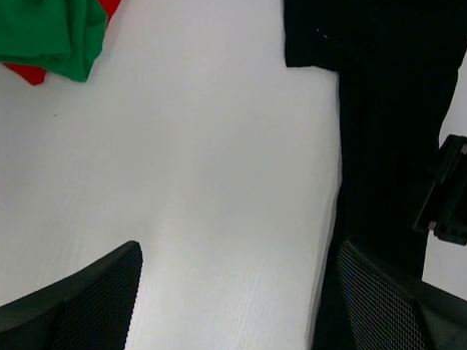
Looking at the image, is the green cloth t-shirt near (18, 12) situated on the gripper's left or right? left
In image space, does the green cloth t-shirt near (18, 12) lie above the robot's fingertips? yes
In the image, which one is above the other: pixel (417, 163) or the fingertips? pixel (417, 163)
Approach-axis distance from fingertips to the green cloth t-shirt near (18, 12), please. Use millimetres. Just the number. 209
